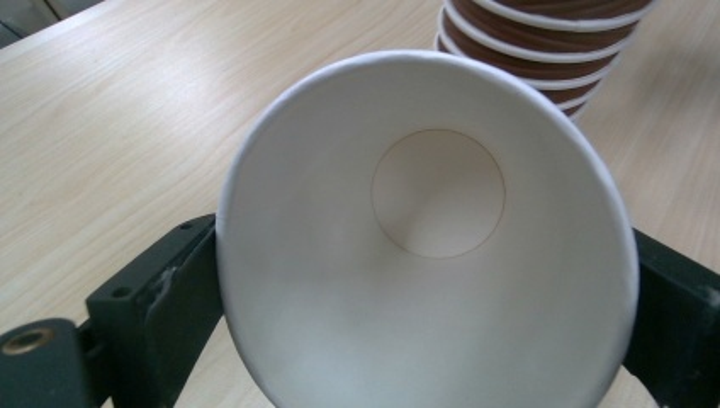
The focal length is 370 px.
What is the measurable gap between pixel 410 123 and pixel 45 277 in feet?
0.74

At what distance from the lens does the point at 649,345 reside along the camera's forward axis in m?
0.07

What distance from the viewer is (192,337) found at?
74mm

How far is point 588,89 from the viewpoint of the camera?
0.17 meters

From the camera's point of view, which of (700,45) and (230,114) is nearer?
(230,114)

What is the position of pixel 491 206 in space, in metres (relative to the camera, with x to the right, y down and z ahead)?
(0.043, 0.001, 0.122)

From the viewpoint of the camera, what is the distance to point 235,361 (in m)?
0.18

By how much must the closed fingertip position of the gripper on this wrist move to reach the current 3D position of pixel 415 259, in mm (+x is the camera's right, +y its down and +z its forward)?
(10, 12, 16)

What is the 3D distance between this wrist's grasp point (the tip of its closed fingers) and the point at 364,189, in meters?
0.02

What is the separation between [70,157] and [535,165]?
29.3cm

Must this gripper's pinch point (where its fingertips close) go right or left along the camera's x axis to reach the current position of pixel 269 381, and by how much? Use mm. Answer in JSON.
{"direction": "left", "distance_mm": 30}

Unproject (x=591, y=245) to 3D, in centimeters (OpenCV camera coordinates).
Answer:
(4.7, 0.8, 7.4)

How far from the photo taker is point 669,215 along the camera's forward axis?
22.4cm

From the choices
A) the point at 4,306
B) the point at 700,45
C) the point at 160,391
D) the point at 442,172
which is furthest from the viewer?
the point at 700,45

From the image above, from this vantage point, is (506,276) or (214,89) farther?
(214,89)

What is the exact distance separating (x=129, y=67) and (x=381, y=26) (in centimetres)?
21.7

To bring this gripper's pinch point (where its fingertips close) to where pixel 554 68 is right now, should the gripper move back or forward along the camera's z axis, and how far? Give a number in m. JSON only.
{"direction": "forward", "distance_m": 0.041}

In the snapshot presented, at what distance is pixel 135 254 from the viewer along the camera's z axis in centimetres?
21.4

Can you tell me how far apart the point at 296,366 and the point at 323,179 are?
4.8 centimetres

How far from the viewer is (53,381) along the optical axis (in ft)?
0.16

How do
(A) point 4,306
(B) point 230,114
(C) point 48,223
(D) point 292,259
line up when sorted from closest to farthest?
1. (D) point 292,259
2. (A) point 4,306
3. (C) point 48,223
4. (B) point 230,114

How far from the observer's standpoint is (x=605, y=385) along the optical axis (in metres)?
0.07

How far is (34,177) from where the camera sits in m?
0.24

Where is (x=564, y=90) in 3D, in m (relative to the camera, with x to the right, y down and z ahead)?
(0.092, -0.051, 0.166)

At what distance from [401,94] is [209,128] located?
0.22 m

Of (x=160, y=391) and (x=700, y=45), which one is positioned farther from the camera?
(x=700, y=45)

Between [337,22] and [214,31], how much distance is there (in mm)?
110
